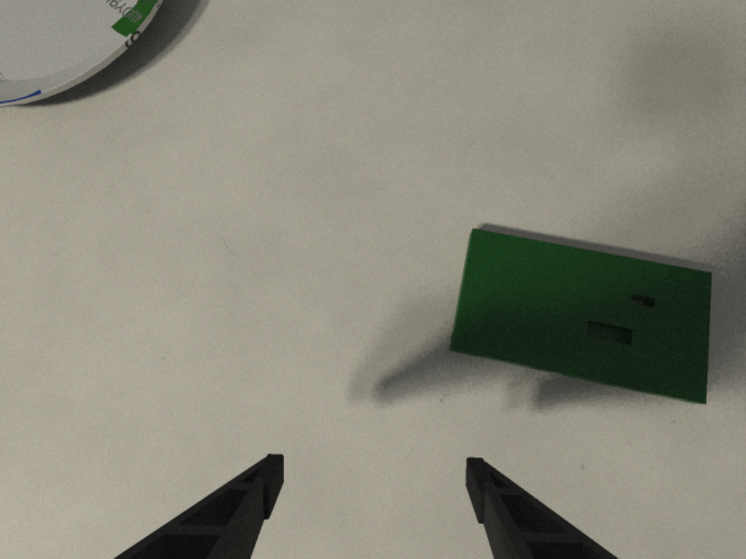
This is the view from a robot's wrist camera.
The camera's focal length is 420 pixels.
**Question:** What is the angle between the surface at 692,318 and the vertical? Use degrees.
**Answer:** 90°.

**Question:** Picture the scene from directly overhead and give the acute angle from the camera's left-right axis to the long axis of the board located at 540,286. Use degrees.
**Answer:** 13°.

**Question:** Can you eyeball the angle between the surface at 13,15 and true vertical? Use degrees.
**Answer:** 90°.

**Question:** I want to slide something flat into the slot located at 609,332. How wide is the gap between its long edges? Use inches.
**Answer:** 0.3 inches.

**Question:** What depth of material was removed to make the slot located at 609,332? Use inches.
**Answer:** 0.2 inches.

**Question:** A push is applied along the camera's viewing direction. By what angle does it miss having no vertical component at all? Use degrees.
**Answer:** 76°.

